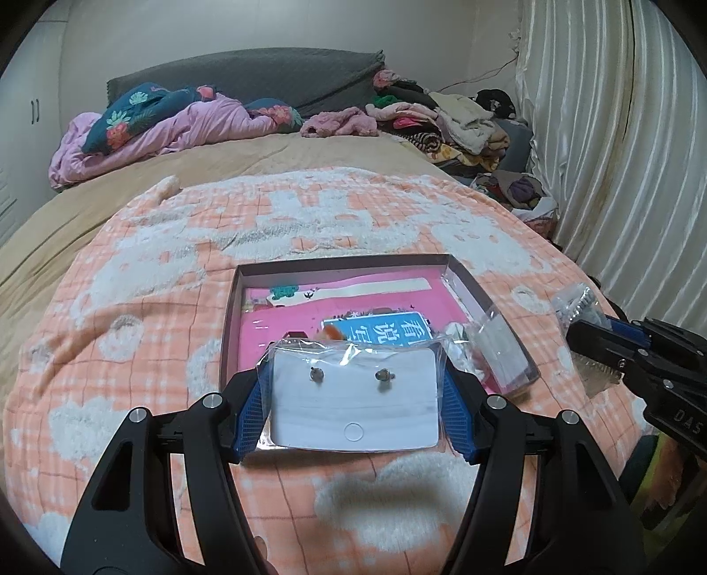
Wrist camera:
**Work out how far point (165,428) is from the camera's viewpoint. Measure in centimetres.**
Approximately 6.0 cm.

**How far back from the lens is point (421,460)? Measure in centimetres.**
Approximately 19.8 cm.

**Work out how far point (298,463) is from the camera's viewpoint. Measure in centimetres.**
Approximately 18.4 cm.

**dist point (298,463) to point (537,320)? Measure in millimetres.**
Approximately 370 mm.

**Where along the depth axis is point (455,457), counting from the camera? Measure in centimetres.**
Approximately 20.1 cm.

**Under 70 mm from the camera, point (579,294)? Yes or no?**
No.

